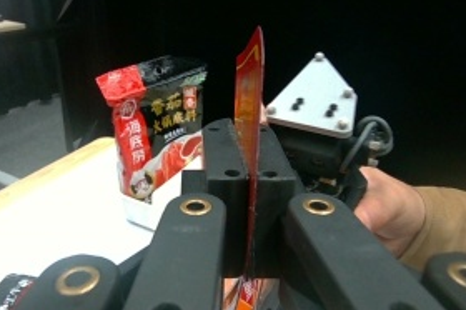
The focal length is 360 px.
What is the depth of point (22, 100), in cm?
240.7
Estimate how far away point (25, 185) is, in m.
0.586
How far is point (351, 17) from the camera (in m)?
0.784
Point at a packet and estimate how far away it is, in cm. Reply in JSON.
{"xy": [150, 90], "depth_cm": 43.8}
